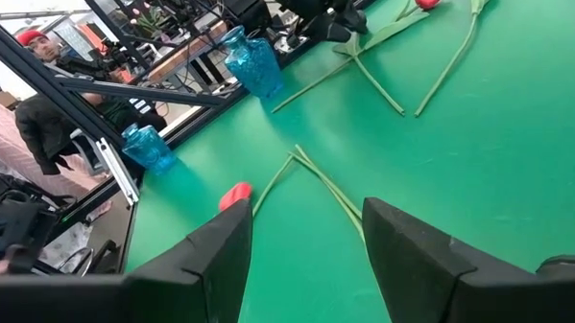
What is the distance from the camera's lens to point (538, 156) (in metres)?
0.234

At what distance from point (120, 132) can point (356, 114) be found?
0.494m

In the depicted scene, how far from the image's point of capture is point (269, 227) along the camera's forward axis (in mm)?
335

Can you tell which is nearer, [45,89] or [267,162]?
[267,162]

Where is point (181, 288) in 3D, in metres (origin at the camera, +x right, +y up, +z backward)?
(-0.017, -0.020, -0.049)

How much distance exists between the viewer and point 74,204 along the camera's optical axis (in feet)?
2.269

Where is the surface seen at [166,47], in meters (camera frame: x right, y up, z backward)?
(-0.759, 0.716, -1.925)

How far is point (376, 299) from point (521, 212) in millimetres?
115

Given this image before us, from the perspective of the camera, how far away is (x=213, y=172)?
488 mm

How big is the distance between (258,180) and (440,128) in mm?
218

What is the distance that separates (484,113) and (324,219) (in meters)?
0.176

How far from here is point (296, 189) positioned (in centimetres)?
35.5

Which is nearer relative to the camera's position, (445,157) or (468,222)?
(468,222)

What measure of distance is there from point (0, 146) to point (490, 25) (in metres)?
3.307

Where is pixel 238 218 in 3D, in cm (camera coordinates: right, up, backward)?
(-1.4, -1.6, -8.6)

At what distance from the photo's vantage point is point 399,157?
30.6 centimetres

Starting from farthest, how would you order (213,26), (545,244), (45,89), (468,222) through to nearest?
(213,26) > (45,89) > (468,222) > (545,244)

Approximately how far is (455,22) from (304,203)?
0.326 metres

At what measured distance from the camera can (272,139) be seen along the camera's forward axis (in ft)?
1.512

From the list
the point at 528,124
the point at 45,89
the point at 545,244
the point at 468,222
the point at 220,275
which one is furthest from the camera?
the point at 45,89

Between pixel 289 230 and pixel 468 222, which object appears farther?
pixel 289 230

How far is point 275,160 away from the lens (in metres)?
0.420

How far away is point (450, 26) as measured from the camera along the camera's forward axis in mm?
422
